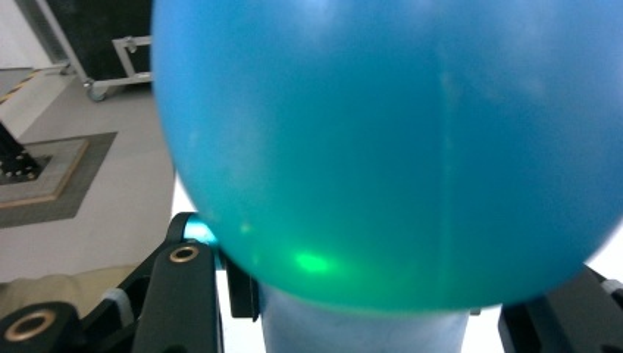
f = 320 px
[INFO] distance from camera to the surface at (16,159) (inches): 56.1
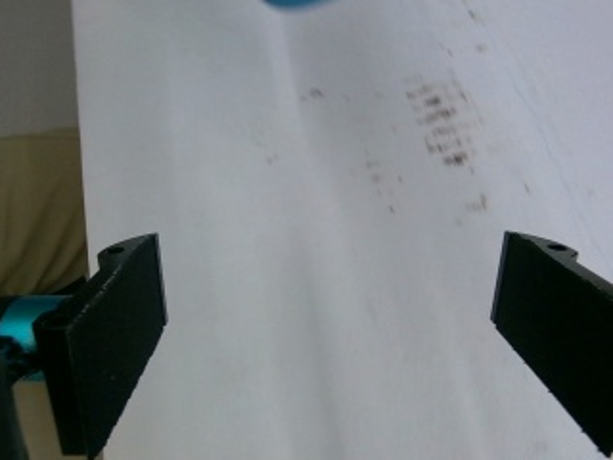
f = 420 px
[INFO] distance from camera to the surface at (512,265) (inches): 3.8
